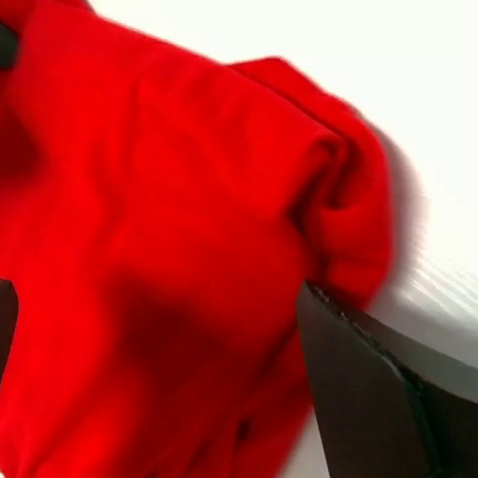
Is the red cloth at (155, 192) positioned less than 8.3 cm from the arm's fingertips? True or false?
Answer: True
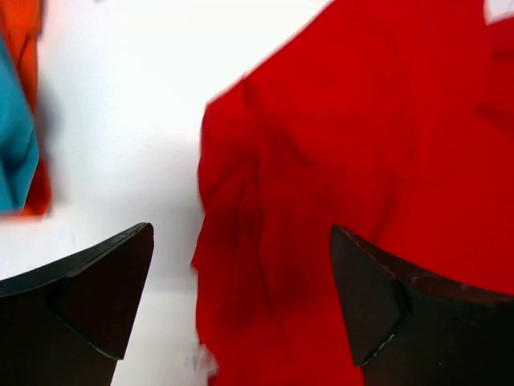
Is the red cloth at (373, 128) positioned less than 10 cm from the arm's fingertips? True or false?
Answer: False
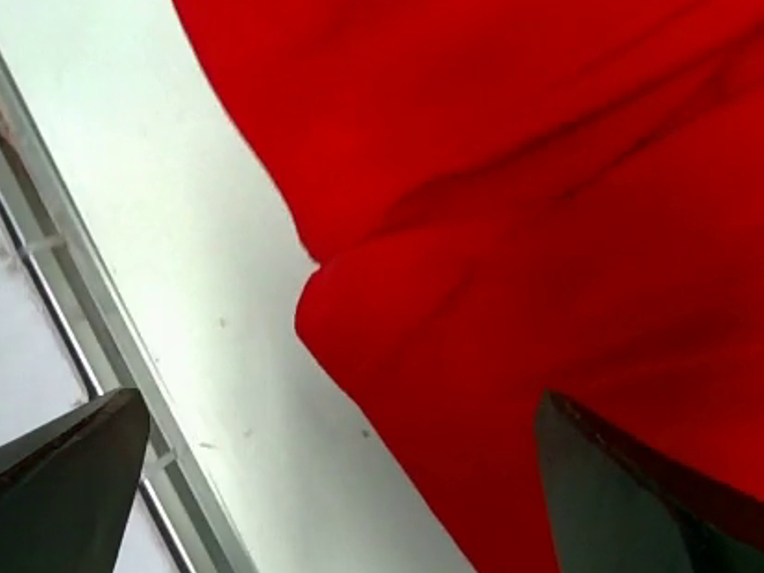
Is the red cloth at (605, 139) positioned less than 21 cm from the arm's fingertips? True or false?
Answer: True
